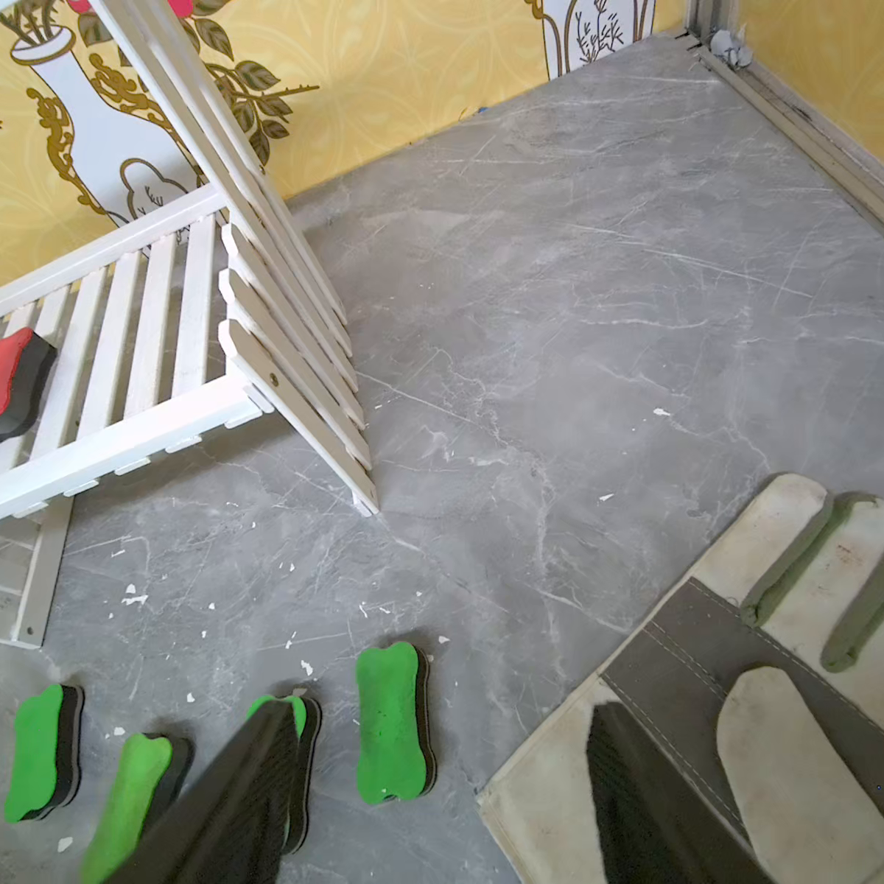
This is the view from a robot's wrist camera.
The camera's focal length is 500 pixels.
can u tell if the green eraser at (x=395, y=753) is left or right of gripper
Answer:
Left.
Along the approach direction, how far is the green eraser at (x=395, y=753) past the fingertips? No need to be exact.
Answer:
About 10 cm, forward only.
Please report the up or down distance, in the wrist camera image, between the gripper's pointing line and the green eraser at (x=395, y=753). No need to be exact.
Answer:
Around 16 cm down, I think.
